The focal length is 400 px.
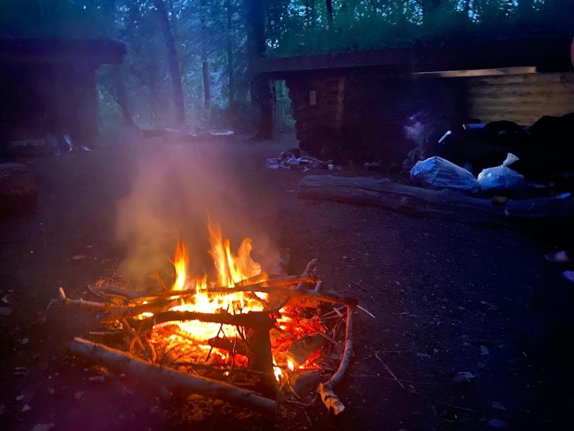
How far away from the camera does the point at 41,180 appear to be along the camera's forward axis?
865 centimetres

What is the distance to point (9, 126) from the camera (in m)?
12.2

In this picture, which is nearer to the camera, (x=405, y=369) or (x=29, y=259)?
(x=405, y=369)

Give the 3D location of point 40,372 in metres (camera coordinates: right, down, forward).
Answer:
(-1.71, 1.09, 2.79)

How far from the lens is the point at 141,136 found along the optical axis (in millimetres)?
19672

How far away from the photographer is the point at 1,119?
12000mm

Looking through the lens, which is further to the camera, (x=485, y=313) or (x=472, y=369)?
(x=485, y=313)

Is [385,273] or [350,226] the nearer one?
[385,273]

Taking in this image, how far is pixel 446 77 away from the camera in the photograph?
29.0 feet

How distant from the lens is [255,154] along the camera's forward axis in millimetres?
12336

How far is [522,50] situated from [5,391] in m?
8.38

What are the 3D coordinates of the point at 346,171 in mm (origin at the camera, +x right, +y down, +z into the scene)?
(1344, -1000, 9141)

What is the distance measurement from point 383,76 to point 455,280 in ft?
20.3

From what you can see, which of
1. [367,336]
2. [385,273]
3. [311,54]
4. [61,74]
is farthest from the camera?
[61,74]

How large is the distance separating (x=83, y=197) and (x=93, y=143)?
810cm

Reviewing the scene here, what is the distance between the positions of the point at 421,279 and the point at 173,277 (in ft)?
8.32

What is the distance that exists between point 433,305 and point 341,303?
101cm

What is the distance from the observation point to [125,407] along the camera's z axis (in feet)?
8.10

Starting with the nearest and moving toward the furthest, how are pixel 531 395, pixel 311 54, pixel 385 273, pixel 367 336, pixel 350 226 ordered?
pixel 531 395, pixel 367 336, pixel 385 273, pixel 350 226, pixel 311 54

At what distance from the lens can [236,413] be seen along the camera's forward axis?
2.46 metres

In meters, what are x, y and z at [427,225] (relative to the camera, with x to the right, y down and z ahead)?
(1.94, 0.14, 5.55)

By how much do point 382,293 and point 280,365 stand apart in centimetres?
152

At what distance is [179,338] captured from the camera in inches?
120
